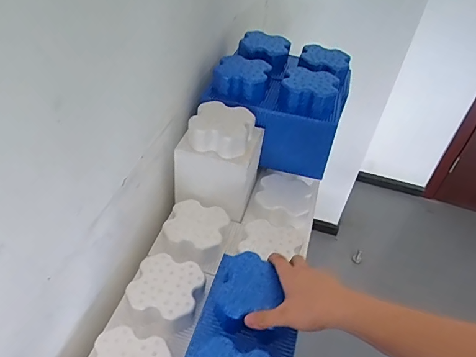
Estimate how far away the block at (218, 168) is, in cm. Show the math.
Opposite edges: (235, 106), (204, 206)
Physical size ≈ 21.6 cm
Apparent size = √((235 - 204)² + (206 - 106)²) = 105 px
Focal length ≈ 390 px
Depth = focal length · physical size / apparent size = 390 · 21.6 / 105 = 80.2 cm
